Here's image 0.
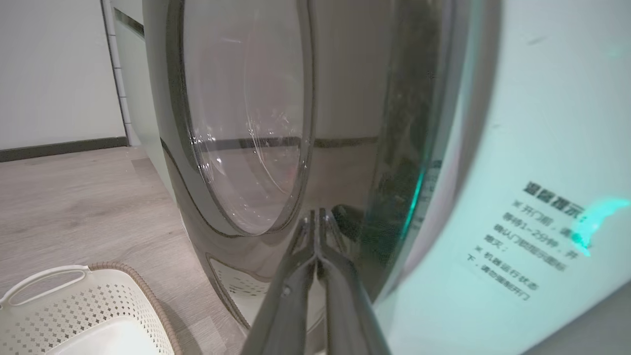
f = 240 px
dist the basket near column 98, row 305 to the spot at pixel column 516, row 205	64.2 cm.
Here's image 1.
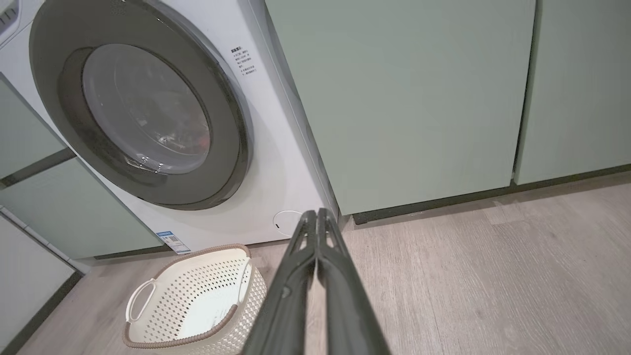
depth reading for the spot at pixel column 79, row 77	48.7 cm.
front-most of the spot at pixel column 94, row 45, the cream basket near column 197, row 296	The spot at pixel column 94, row 45.
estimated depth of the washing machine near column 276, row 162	57.4 cm.
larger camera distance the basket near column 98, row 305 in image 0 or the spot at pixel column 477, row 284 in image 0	The basket near column 98, row 305 in image 0.
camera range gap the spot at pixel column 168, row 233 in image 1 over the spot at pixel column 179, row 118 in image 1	23.3 cm.
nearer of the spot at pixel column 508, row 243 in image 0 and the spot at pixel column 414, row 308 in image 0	The spot at pixel column 508, row 243 in image 0.
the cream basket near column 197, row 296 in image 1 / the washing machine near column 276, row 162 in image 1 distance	46.5 cm.
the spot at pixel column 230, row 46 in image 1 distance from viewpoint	42.6 cm.
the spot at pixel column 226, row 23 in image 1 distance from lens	40.6 cm.
